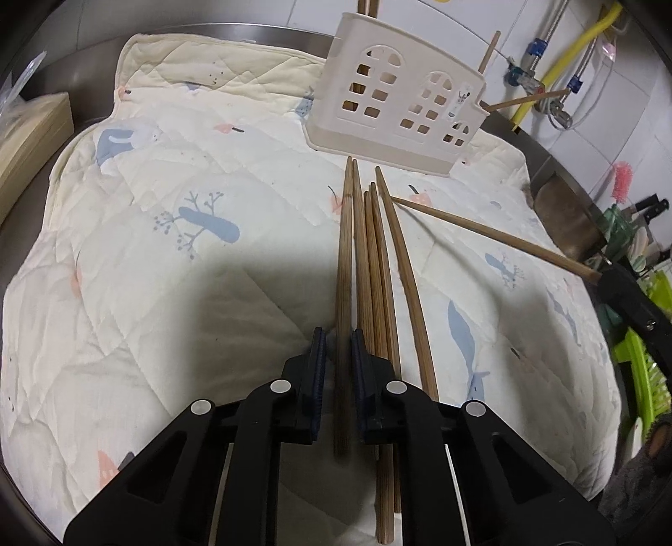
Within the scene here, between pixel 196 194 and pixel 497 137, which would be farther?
pixel 497 137

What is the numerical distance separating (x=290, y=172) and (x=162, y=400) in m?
0.18

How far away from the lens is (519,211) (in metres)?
0.34

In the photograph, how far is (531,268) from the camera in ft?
0.80

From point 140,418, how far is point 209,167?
6.89 inches

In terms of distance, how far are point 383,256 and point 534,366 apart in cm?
15.8

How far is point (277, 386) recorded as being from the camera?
0.08m

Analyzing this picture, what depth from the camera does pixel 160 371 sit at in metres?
0.09

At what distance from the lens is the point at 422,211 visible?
21.3cm

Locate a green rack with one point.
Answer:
(638,365)

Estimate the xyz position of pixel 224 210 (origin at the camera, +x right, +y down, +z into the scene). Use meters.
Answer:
(-0.074, -0.039, 0.152)

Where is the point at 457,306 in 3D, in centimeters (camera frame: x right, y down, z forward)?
(8.3, 2.5, 16.7)

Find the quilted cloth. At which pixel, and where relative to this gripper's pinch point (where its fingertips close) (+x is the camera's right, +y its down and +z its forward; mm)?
(189,177), offset (-110, -104, 29)

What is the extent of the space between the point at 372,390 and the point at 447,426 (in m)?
0.03

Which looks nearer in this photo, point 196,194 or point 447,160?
point 196,194

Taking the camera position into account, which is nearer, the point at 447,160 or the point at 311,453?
the point at 311,453

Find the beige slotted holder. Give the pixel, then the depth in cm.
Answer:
(395, 97), 19.6 cm

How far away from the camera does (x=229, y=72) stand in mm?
212

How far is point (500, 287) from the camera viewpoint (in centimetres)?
20.0

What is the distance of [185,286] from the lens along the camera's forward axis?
11.6 centimetres
